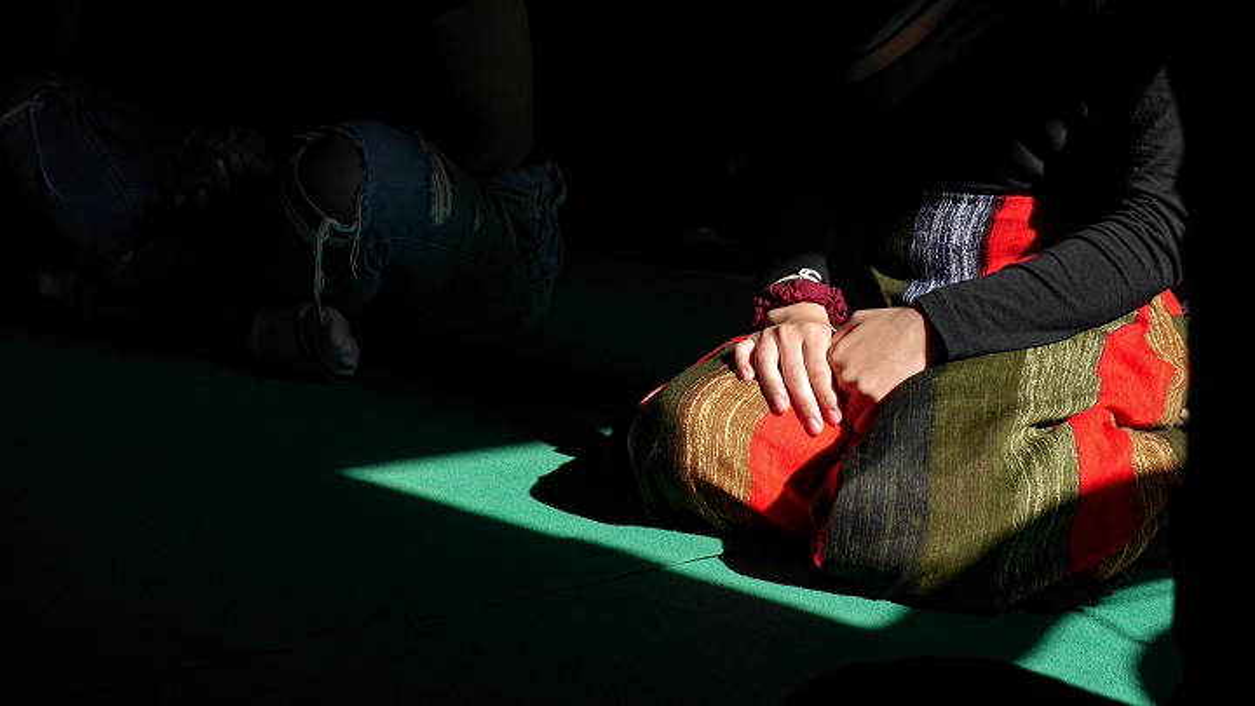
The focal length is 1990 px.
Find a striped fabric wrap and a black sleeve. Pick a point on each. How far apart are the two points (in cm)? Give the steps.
Striped fabric wrap: at (949, 445), depth ~ 182.1 cm
Black sleeve: at (1086, 251), depth ~ 188.1 cm
Offset in the image plane ~ 22.8 cm
Depth offset = 188.1 - 182.1 = 6.0 cm
Distance = sqrt(offset in the image plane**2 + depth offset**2) = sqrt(22.8**2 + 6.0**2) = 23.6 cm
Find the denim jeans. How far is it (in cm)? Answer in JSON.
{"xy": [434, 236], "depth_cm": 251.0}
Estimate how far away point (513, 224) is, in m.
2.662
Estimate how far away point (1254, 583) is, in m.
1.091
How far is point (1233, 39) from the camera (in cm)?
108.3
